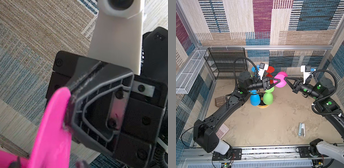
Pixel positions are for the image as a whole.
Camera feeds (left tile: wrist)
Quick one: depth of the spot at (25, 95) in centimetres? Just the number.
70.3

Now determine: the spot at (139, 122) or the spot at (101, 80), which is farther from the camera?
spot at (139, 122)

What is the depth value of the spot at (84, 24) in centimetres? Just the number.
62.4

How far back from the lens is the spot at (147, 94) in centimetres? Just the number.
19.0

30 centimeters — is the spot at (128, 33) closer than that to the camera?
Yes

